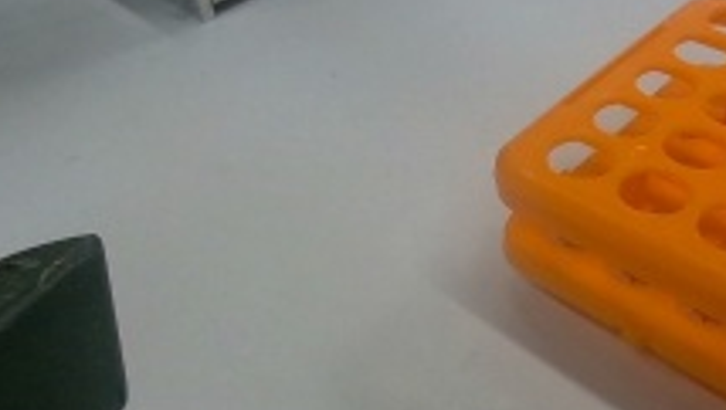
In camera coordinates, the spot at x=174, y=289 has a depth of 9.7 inches.
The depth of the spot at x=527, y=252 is 8.2 inches.
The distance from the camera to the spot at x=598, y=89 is 8.5 inches.
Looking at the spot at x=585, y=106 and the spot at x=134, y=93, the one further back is the spot at x=134, y=93.
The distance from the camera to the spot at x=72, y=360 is 3.1 inches.
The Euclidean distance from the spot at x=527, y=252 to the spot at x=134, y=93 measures 8.1 inches.
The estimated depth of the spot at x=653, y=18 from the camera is 13.2 inches.
